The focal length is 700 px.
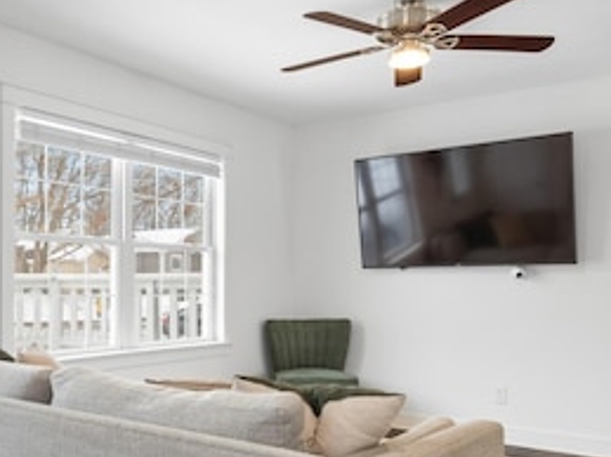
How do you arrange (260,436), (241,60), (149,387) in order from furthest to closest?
(241,60)
(149,387)
(260,436)

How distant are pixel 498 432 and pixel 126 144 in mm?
3037

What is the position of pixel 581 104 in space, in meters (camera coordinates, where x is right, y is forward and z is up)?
(1.74, 5.17, 0.78)

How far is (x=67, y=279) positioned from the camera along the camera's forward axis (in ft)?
13.1

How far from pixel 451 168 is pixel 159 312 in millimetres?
2307

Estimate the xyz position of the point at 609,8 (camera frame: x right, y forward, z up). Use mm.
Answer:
(1416, 3888, 1048)

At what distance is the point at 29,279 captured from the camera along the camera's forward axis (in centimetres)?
373

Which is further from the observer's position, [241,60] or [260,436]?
[241,60]

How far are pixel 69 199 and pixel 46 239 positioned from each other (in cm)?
34

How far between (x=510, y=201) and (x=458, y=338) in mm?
1061

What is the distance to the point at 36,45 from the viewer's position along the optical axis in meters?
3.71

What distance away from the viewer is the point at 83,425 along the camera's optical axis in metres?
1.82

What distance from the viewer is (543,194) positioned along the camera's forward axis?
504 centimetres

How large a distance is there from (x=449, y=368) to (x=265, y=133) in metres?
2.31

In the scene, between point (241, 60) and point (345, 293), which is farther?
point (345, 293)

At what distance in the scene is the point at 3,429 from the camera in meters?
1.98

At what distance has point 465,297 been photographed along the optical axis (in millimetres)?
5430

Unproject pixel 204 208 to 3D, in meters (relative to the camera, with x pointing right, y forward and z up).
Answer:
(-0.78, 5.21, 0.14)

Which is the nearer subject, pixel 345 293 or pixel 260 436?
pixel 260 436

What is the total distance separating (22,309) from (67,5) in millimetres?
1630

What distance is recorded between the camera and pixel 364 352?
5.76 meters

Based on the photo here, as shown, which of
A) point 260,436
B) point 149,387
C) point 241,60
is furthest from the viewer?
point 241,60

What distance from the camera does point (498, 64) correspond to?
4.74m
